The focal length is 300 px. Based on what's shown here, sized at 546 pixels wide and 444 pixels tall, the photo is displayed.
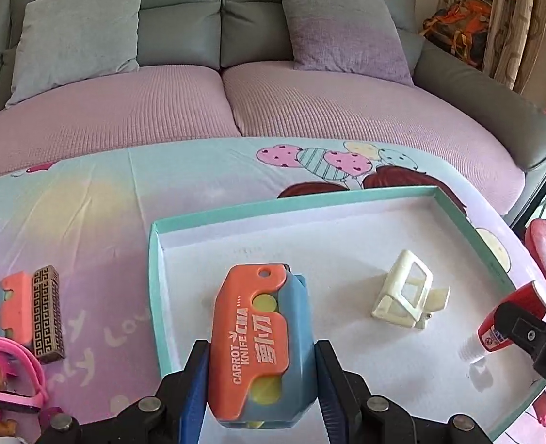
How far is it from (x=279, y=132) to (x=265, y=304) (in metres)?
0.399

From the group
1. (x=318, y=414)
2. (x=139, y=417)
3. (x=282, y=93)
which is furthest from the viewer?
(x=282, y=93)

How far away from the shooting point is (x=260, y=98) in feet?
1.828

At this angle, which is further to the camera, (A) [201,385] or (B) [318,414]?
(B) [318,414]

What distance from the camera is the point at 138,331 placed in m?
0.179

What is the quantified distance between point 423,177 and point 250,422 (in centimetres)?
37.1

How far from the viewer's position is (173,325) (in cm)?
18.3

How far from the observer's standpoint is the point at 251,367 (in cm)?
9.5

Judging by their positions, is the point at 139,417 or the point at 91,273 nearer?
the point at 139,417

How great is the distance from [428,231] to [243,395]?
26.3 centimetres

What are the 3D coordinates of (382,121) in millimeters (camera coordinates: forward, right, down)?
(521, 206, -197)

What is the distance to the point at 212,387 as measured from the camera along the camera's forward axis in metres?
0.092

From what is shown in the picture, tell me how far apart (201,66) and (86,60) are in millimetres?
341

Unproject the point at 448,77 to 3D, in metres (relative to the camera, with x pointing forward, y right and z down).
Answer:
(0.840, 0.616, -0.540)

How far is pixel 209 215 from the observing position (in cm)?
22.6

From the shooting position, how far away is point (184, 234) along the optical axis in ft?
0.746

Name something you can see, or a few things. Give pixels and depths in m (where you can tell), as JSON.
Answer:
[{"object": "teal-rimmed white tray", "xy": [159, 279], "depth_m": 0.191}, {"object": "clip", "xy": [406, 293], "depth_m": 0.200}, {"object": "patterned brown box", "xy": [46, 313], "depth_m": 0.165}, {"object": "pink watch", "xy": [8, 376]}]

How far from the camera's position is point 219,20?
0.793 metres
